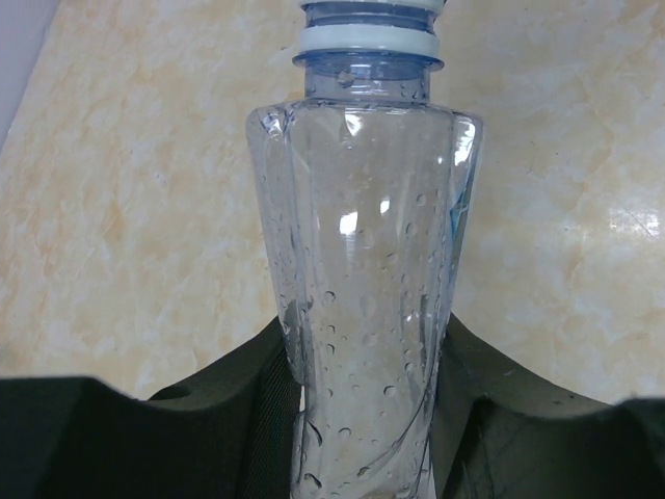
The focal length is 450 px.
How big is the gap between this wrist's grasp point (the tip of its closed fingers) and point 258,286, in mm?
190

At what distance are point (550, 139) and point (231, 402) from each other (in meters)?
0.25

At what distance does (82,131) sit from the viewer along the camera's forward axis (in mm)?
497

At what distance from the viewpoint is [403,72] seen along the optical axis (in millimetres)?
89

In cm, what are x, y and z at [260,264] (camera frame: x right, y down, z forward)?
(-5.2, 1.1, 33.2)

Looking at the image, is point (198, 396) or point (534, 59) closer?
point (198, 396)

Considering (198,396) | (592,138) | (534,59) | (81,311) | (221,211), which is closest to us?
(198,396)

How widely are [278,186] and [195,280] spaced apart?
286mm

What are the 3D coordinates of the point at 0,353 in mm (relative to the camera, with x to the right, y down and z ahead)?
(-319, 101, 454)

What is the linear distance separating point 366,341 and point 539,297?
0.582ft

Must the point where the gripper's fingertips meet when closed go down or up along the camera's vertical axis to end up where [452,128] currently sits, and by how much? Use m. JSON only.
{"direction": "up", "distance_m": 0.042}

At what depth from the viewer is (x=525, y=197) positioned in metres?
0.25

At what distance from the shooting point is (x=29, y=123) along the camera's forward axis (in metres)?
0.56

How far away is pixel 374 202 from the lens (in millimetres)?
84

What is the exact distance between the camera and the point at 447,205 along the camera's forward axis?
8.9 centimetres

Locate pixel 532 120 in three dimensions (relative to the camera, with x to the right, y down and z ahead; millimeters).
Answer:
(121, -79, 263)

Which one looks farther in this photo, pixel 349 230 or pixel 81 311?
pixel 81 311

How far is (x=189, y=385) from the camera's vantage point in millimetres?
82

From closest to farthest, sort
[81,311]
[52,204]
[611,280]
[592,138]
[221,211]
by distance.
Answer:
[611,280] < [592,138] < [221,211] < [81,311] < [52,204]

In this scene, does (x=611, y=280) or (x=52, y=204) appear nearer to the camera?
(x=611, y=280)

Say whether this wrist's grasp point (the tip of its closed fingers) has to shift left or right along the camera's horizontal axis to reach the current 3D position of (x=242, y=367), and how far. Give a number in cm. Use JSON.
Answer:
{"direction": "left", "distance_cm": 2.9}

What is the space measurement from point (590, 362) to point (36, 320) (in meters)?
0.47

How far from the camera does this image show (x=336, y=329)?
0.301 ft

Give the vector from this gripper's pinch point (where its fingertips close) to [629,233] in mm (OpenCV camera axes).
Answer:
(143, -28, 73)

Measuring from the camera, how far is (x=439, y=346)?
4.11 inches

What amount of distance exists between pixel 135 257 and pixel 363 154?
36.4cm

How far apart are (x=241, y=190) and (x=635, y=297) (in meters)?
0.28
